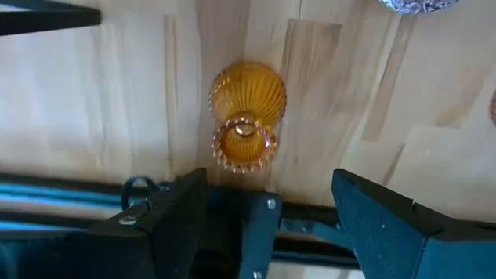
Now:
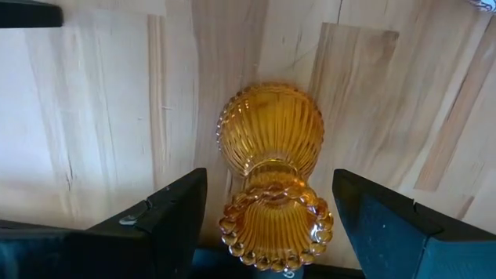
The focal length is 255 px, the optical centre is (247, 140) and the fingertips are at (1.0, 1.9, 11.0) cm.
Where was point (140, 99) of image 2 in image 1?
[158, 78]
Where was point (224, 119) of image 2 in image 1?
[214, 89]
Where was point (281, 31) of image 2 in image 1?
[260, 25]
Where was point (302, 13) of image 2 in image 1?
[273, 12]
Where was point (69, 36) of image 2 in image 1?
[105, 32]
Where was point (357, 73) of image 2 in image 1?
[315, 54]
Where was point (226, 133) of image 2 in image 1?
[215, 99]
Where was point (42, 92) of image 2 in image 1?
[84, 74]
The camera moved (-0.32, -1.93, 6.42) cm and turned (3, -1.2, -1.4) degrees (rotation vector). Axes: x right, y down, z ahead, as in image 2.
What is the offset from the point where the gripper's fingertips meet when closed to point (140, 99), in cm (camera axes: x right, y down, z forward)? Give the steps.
In image 1: (158, 78)
Lens distortion: small
Without the rotation = (158, 78) rotated by (-3, 1.2, 1.4) degrees = (166, 90)
Disparity in x = 166 - 140 = 26 px
Pixels from centre = 166 - 247 = -81 px
Depth = (focal length * move right - pixels from centre * move ahead) / disparity = (255 * (-0.32) - (-81) * 6.42) / 26 = (-81.6 - (-520.02)) / 26 = 438.42 / 26 = 16.9 cm
Right of the camera = (x - centre x) * depth / focal length = (140 - 247) * 16.9 / 255 = -7.1 cm
Down from the camera = (y - centre y) * depth / focal length = (99 - 140) * 16.9 / 255 = -2.7 cm
Offset = (right, down, depth) - fingertips = (-7.1, -2.7, 16.9) - (1.0, 1.9, 11.0) = (-8.1, -4.6, 5.9) cm
Between the fingers? no
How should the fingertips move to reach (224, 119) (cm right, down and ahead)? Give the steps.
In image 1: (214, 89)
Lens distortion: small
Without the rotation = (214, 89) rotated by (-3, 1.2, 1.4) degrees = (221, 102)
Disparity in y = 102 - 119 = -17 px
Pixels from centre = 102 - 140 = -38 px
Depth = (focal length * move down - pixels from centre * move ahead) / disparity = (255 * (-1.93) - (-38) * 6.42) / (-17) = (-492.15 - (-243.96)) / (-17) = -248.19 / (-17) = 14.6 cm
Right of the camera = (x - centre x) * depth / focal length = (224 - 247) * 14.6 / 255 = -1.3 cm
Down from the camera = (y - centre y) * depth / focal length = (119 - 140) * 14.6 / 255 = -1.2 cm
Offset = (right, down, depth) - fingertips = (-1.3, -1.2, 14.6) - (1.0, 1.9, 11.0) = (-2.3, -3.1, 3.6) cm
Between the fingers? no
